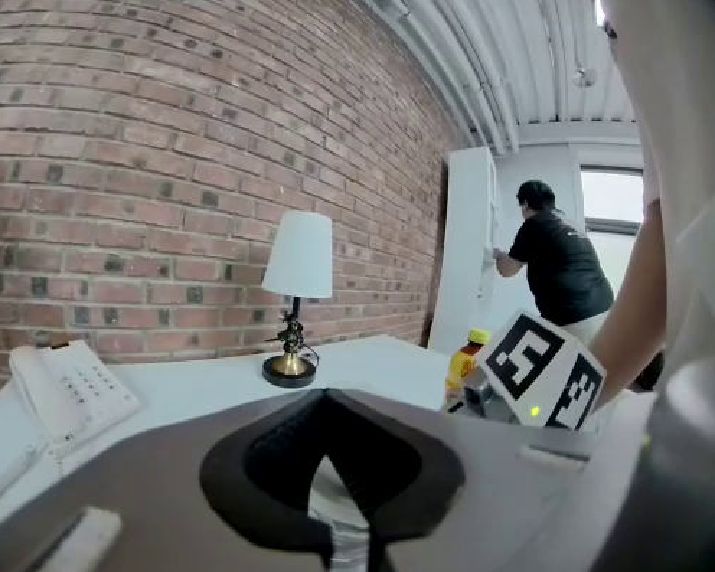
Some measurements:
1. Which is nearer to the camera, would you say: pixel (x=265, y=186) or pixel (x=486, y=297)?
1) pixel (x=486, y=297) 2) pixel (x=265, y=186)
2)
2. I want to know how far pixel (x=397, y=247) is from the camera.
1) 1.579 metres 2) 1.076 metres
2)
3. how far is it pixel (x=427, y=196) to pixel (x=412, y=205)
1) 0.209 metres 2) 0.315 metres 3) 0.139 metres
1)
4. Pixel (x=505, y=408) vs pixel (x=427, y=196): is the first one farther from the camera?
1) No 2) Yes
1)
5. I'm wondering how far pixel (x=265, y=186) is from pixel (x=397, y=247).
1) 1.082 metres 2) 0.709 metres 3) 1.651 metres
2)
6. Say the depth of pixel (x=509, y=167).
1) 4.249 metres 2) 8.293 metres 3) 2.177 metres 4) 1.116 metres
3)
